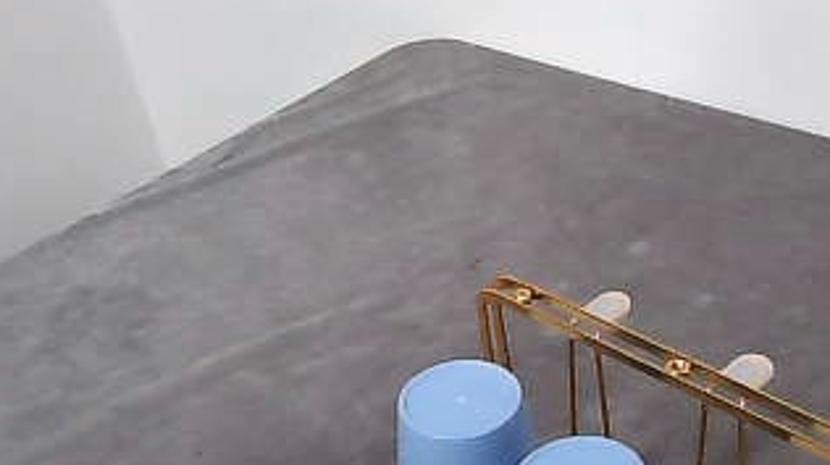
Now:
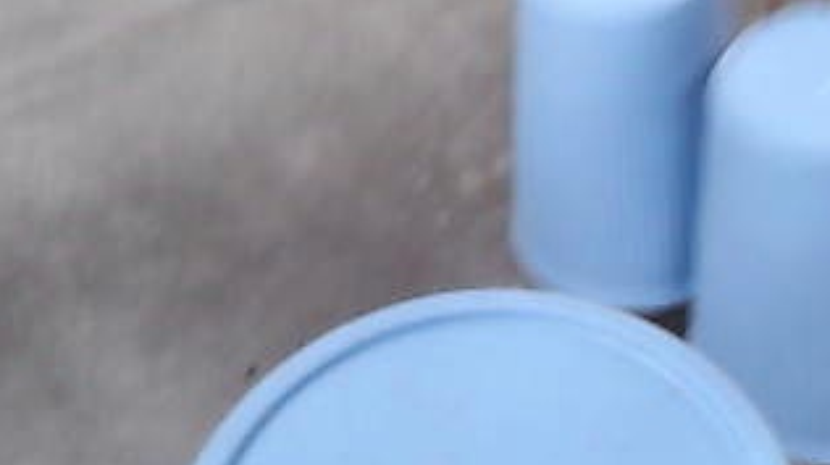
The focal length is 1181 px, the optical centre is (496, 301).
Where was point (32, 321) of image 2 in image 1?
out of view
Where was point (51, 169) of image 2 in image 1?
out of view
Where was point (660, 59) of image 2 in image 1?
out of view
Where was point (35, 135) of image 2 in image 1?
out of view
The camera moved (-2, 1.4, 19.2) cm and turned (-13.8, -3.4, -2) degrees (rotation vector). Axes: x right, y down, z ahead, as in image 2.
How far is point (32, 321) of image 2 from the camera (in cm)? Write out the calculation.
Match in image 1: out of view, so can't triangulate
Depth ≈ 47.9 cm
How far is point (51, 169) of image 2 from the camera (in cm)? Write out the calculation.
Match in image 1: out of view, so can't triangulate
Depth ≈ 53.7 cm
